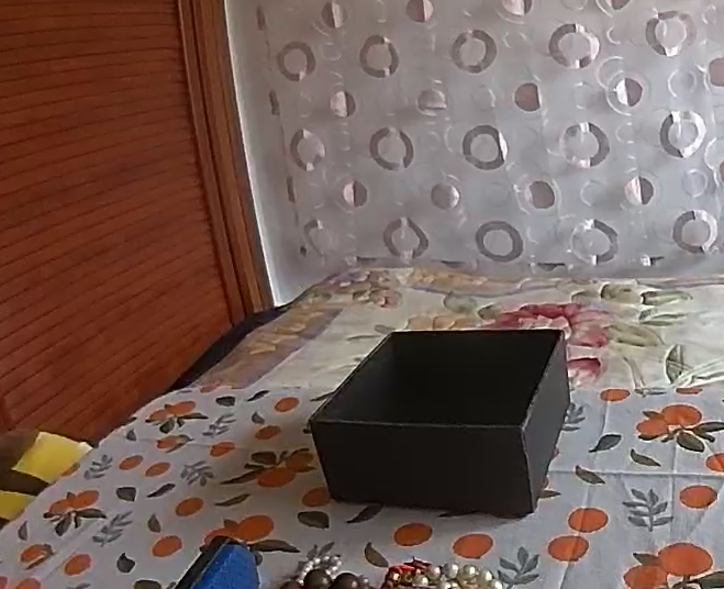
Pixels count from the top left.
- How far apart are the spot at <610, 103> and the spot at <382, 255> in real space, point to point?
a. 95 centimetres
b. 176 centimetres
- a.
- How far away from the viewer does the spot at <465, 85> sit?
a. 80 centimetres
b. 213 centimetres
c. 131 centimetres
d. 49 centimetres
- b.
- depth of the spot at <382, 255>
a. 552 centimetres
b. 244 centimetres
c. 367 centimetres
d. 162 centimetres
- b.
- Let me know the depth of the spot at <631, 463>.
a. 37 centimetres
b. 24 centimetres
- a.
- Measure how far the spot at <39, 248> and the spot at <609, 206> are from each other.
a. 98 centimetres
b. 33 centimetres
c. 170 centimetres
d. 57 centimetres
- c.
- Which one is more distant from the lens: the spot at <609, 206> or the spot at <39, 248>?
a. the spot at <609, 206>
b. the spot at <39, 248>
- a.
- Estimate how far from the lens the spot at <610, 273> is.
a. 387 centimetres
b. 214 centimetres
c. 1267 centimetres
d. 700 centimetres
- b.
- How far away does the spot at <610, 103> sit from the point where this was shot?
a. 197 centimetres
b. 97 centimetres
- a.
